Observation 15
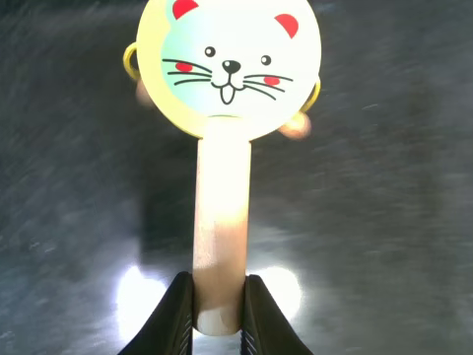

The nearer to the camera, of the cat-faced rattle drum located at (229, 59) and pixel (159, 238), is the cat-faced rattle drum located at (229, 59).
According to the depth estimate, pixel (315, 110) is 22.4 cm from the camera.
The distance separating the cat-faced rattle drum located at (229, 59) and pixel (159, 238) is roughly 14.2 cm.
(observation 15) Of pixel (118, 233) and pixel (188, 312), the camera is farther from pixel (118, 233).
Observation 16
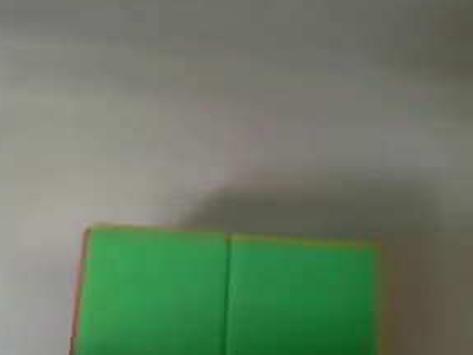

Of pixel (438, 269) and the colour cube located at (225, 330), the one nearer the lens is the colour cube located at (225, 330).
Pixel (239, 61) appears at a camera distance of 17.2 cm.
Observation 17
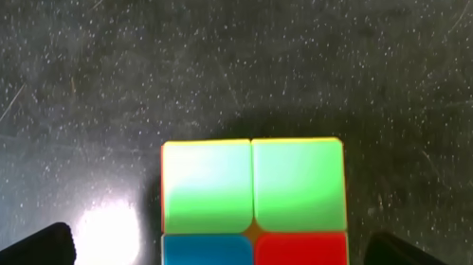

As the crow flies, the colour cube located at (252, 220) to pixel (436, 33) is 12.3 cm.
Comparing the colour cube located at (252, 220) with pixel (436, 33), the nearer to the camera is the colour cube located at (252, 220).
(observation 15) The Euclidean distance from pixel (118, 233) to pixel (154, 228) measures 2.2 cm.
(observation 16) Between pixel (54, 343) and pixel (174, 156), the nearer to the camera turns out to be pixel (54, 343).
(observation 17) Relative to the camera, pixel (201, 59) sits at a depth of 14.0 cm.
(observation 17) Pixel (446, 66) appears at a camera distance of 14.0 cm.
